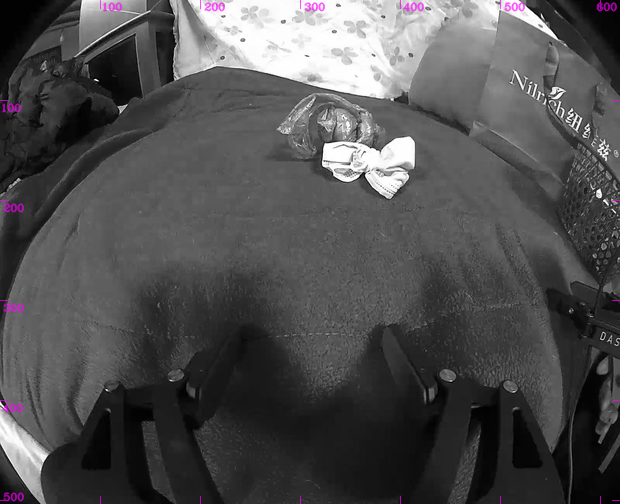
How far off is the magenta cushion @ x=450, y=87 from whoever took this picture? 38.2 centimetres
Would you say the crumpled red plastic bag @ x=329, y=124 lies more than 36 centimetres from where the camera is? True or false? false
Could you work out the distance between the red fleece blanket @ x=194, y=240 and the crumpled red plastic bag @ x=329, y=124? 15.3 centimetres
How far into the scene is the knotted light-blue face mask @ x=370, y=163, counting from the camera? 17.8 centimetres
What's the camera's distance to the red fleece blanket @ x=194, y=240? 14.6 centimetres
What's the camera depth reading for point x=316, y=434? 8.0 centimetres
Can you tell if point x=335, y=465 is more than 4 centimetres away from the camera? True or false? true
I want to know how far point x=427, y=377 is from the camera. 6.8 centimetres
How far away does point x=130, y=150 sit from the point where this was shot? 28.0 centimetres
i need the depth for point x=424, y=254 13.8 centimetres
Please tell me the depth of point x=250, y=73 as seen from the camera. 45.4 centimetres
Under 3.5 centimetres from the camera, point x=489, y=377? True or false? false
